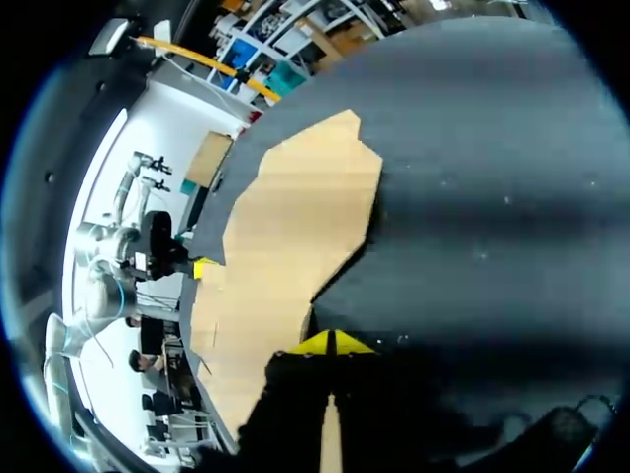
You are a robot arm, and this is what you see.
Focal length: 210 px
Prompt: Tell me the distance between point (407, 262) and the box at (284, 226). I need it in meters. Use a full sentence.
Response: A string stretched from point (407, 262) to the box at (284, 226) would measure 0.122 metres.

Prompt: Is the box at (284, 226) farther from the camera than point (153, 287)? Write 1 for yes and 0 for no.
Response: 0

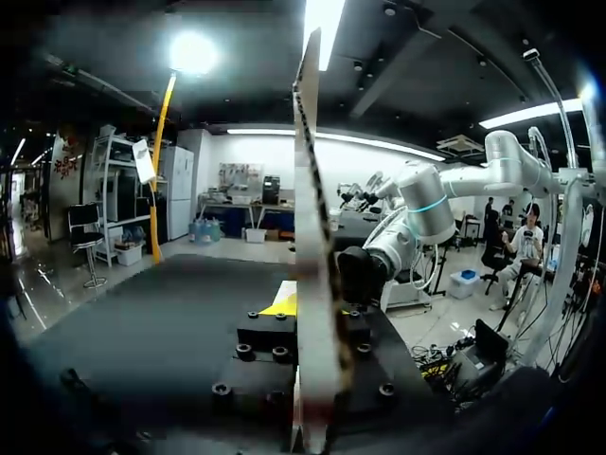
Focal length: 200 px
Prompt: Tell me the distance between point (404, 283) and point (240, 257). I need it in meters. Use a full sentence.
Response: A string stretched from point (404, 283) to point (240, 257) would measure 2.412 metres.

Prompt: Is point (259, 77) farther from the camera than point (209, 321)? Write 1 for yes and 0 for no.
Response: 1

